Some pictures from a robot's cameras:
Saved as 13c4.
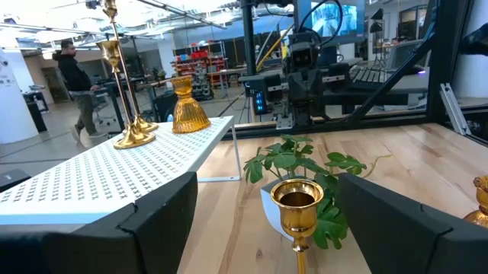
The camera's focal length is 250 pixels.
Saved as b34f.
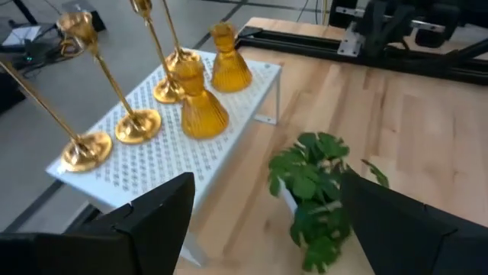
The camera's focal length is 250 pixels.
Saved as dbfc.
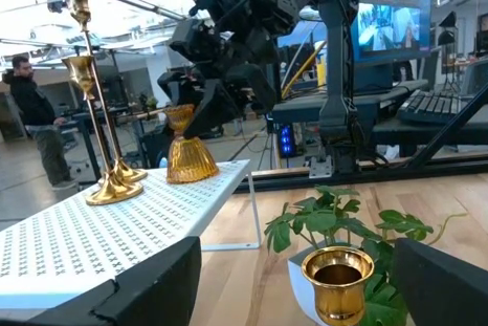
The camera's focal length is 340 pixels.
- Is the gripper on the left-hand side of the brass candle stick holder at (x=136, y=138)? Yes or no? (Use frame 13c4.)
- no
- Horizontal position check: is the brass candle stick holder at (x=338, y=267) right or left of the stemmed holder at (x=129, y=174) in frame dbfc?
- right
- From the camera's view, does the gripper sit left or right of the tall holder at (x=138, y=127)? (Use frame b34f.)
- right
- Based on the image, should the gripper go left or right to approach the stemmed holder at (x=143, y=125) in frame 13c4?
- left
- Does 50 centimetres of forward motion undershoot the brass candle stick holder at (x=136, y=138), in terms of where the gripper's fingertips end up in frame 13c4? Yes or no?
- no
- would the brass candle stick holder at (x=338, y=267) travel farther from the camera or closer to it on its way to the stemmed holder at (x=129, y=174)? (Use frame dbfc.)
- farther
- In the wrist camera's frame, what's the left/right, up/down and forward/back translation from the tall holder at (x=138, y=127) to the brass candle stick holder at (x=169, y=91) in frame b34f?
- right: 2.8 centimetres, then up: 5.9 centimetres, then forward: 4.7 centimetres
